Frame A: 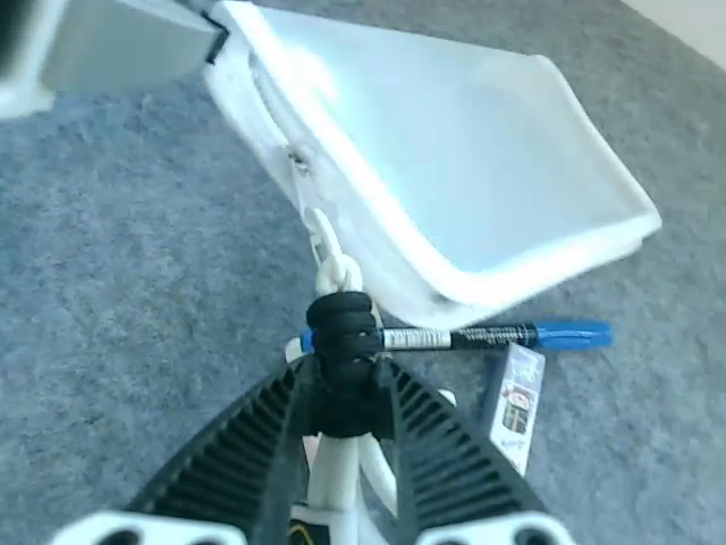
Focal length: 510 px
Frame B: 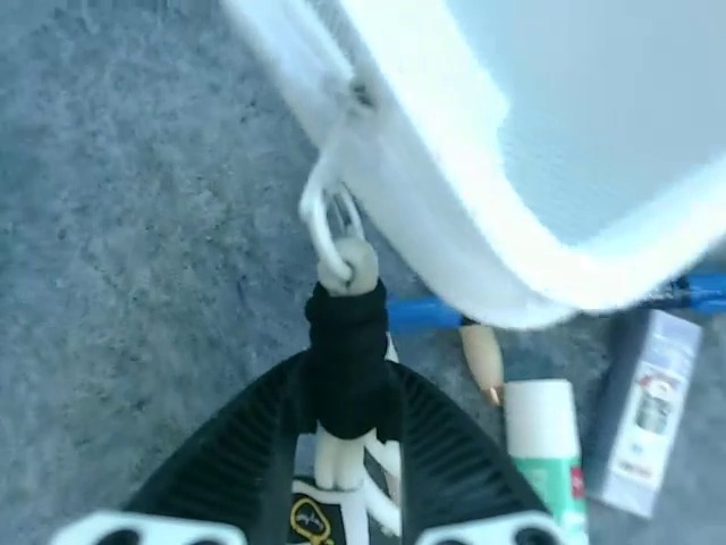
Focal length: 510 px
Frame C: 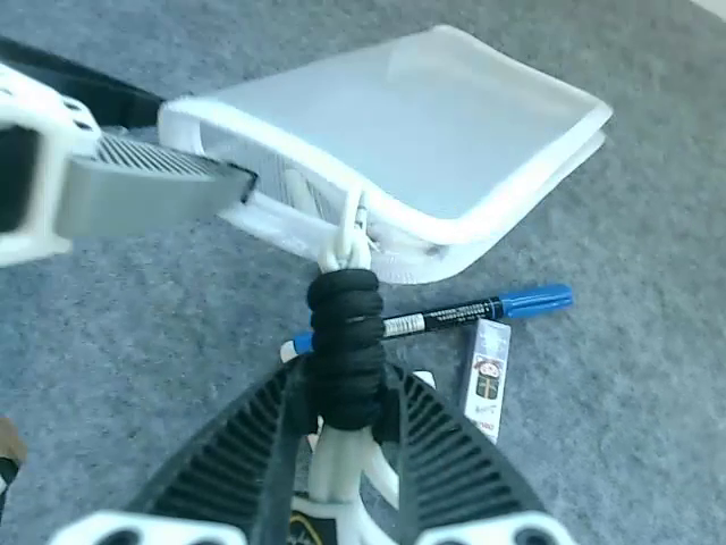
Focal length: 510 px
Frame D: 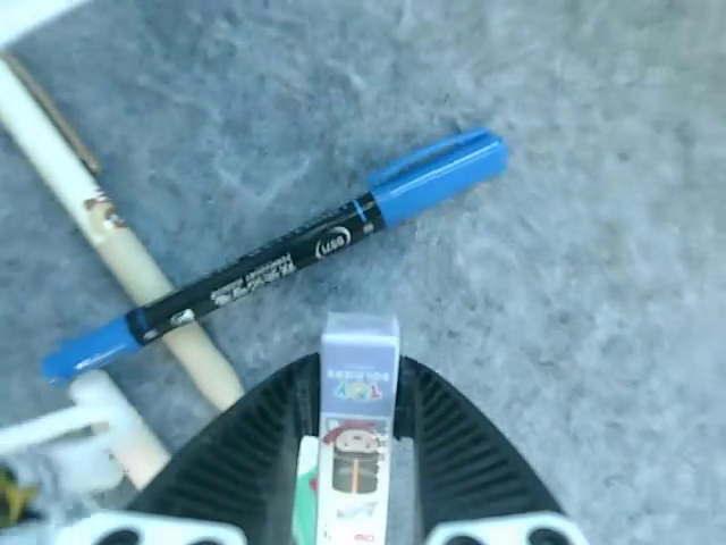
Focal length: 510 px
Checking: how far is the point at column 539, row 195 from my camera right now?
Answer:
The distance from the camera to the point at column 539, row 195 comes out to 15.8 centimeters.
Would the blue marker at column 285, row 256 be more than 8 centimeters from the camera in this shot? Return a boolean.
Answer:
true
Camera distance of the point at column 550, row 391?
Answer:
The point at column 550, row 391 has a depth from the camera of 16.4 centimeters.
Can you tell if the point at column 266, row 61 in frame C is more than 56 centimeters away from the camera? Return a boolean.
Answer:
false
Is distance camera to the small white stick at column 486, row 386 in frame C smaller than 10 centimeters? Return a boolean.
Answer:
false
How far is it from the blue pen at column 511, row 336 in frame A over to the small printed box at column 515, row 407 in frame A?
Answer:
The segment joining the blue pen at column 511, row 336 in frame A and the small printed box at column 515, row 407 in frame A has a length of 3.2 centimeters.
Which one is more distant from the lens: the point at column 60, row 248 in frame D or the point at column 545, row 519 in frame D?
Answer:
Of the point at column 60, row 248 in frame D and the point at column 545, row 519 in frame D, the more distant from the viewpoint is the point at column 60, row 248 in frame D.
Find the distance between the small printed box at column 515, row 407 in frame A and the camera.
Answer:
From where the picture was taken, the small printed box at column 515, row 407 in frame A is about 20.2 centimeters away.
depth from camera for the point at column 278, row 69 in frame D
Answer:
The camera depth at the point at column 278, row 69 in frame D is 15.3 centimeters.
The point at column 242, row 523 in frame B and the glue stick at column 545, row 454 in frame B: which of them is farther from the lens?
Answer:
Measured from the camera, the farther of the point at column 242, row 523 in frame B and the glue stick at column 545, row 454 in frame B is the glue stick at column 545, row 454 in frame B.
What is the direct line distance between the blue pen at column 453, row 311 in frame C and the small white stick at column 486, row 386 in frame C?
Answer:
distance from the blue pen at column 453, row 311 in frame C to the small white stick at column 486, row 386 in frame C is roughly 3.8 centimeters
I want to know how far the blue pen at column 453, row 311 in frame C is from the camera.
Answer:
From the lens, the blue pen at column 453, row 311 in frame C is about 24.6 centimeters away.
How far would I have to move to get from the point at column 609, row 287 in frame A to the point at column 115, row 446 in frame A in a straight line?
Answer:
The point at column 115, row 446 in frame A lies at a distance from the point at column 609, row 287 in frame A of about 23.3 centimeters.
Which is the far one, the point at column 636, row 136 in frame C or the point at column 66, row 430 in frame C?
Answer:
Between the point at column 66, row 430 in frame C and the point at column 636, row 136 in frame C, the one that lies farther from the camera is the point at column 636, row 136 in frame C.
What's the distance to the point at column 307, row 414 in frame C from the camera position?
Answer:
Measured from the camera, the point at column 307, row 414 in frame C is 11.5 centimeters away.
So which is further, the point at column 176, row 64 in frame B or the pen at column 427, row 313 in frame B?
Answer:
Depth comparison of the point at column 176, row 64 in frame B and the pen at column 427, row 313 in frame B: the farther is the point at column 176, row 64 in frame B.
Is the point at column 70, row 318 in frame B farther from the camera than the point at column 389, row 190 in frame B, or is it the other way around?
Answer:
Between the point at column 70, row 318 in frame B and the point at column 389, row 190 in frame B, the object deeper in the scene is the point at column 70, row 318 in frame B.
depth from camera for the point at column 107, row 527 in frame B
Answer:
The camera sees the point at column 107, row 527 in frame B at a depth of 7.0 centimeters.
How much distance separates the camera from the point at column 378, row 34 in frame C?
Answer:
The point at column 378, row 34 in frame C lies at roughly 35.3 centimeters from the camera.
